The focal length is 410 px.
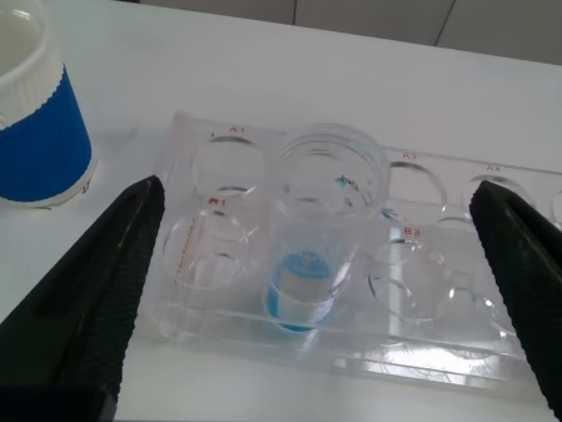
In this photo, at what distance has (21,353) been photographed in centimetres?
6.7

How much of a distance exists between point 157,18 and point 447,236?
0.860ft

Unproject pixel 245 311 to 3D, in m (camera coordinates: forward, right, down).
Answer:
(0.199, -0.017, 0.049)

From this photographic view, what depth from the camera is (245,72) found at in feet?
0.93

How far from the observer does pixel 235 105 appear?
0.27 metres

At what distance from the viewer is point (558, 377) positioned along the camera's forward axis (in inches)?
3.20

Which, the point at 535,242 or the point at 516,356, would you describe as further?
the point at 516,356

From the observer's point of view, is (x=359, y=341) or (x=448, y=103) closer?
(x=359, y=341)

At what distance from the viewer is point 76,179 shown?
21.8 cm

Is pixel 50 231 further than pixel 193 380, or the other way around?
pixel 50 231

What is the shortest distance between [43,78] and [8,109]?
1.9 cm

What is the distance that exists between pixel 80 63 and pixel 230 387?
0.24 m

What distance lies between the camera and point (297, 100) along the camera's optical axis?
10.73 inches

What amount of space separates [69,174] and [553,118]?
309mm

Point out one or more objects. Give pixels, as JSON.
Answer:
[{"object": "blue-pigment tube", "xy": [312, 238]}]

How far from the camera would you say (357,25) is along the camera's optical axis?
1.08m

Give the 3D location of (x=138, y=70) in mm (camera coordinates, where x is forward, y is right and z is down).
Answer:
(278, -99, -97)

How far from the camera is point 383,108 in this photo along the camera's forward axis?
0.27 meters
